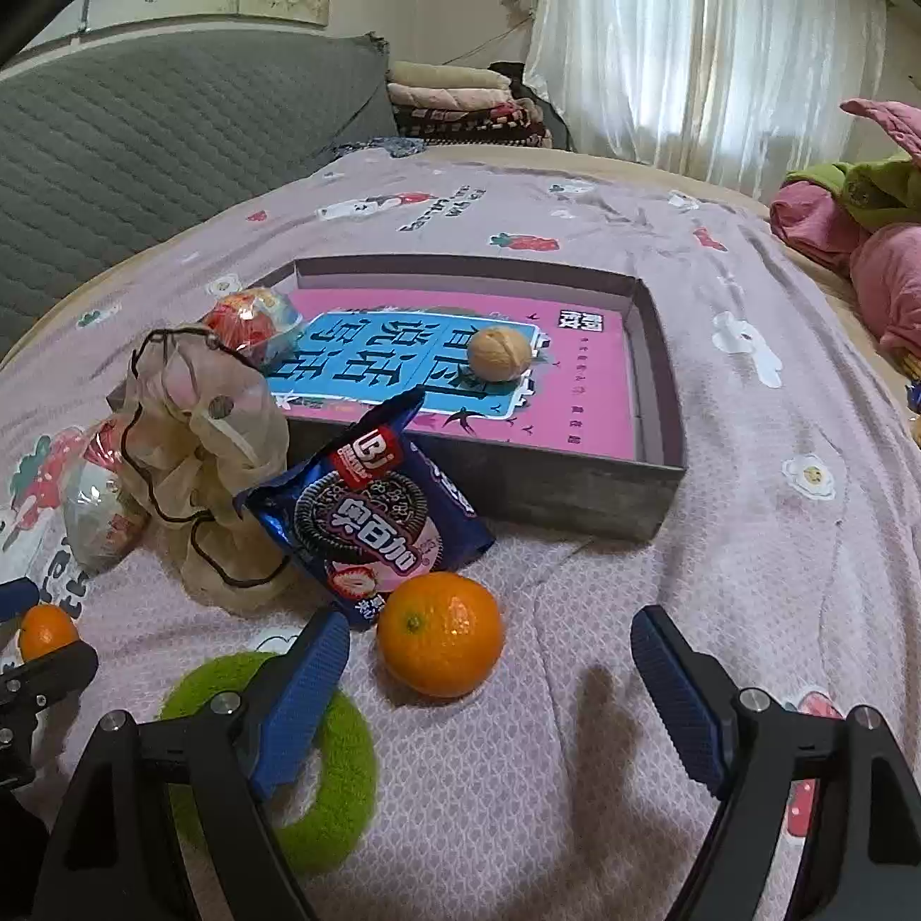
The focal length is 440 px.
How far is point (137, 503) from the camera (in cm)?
14.6
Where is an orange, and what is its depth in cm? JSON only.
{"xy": [441, 631], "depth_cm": 11.8}
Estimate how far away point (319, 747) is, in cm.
11.1
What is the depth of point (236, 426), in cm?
12.5
